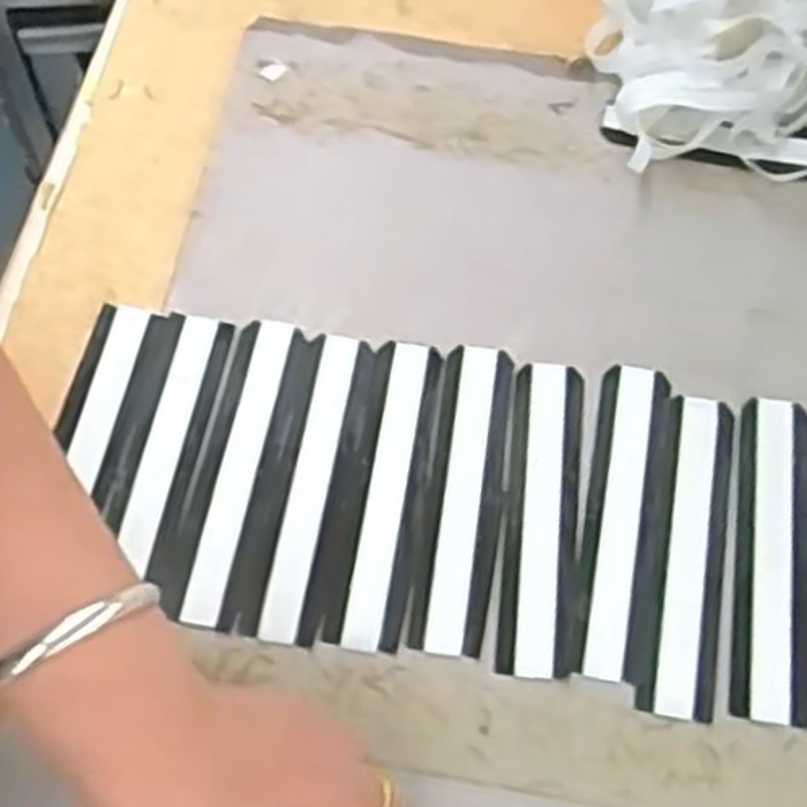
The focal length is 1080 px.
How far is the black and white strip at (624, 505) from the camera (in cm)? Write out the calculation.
Edges: (638, 368), (590, 677)
Real span ≈ 13.4 cm
Apparent span = sqrt((638 - 590)^2 + (677 - 368)^2) = 313 px
Distance from the camera = focal length * real span / apparent span = 1080 * 13.4 / 313 = 46.2 cm
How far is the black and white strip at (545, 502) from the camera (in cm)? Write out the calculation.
Edges: (553, 364), (531, 678)
Real span ≈ 13.6 cm
Apparent span = sqrt((553 - 531)^2 + (678 - 364)^2) = 315 px
Distance from the camera = focal length * real span / apparent span = 1080 * 13.6 / 315 = 46.6 cm
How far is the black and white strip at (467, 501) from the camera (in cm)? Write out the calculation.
Edges: (499, 350), (440, 655)
Real span ≈ 13.5 cm
Apparent span = sqrt((499 - 440)^2 + (655 - 350)^2) = 311 px
Distance from the camera = focal length * real span / apparent span = 1080 * 13.5 / 311 = 46.9 cm
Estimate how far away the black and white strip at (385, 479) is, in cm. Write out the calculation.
Edges: (412, 345), (357, 650)
Real span ≈ 13.5 cm
Apparent span = sqrt((412 - 357)^2 + (650 - 345)^2) = 310 px
Distance from the camera = focal length * real span / apparent span = 1080 * 13.5 / 310 = 47.0 cm
